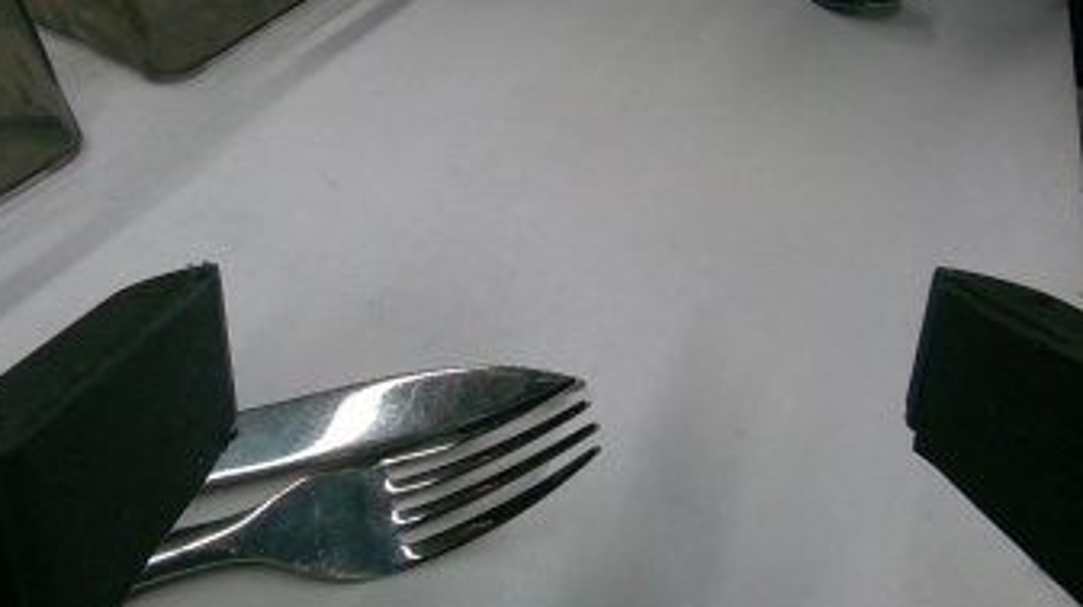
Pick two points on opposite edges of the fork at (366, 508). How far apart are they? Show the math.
Real size ≈ 2.0 cm
Endpoints: (356, 469), (384, 574)
Size in pixels = √((384 - 356)² + (574 - 469)²) = 109 px
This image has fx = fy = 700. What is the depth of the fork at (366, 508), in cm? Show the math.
Distance from the camera = focal length · real size / size in pixels = 700 · 2.0 / 109 = 12.8 cm
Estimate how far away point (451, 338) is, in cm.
16.6
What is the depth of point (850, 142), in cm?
23.0
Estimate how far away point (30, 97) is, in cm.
17.7
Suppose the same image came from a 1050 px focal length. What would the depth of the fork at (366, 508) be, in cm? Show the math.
Distance from the camera = focal length · real size / size in pixels = 1050 · 2.0 / 109 = 19.3 cm
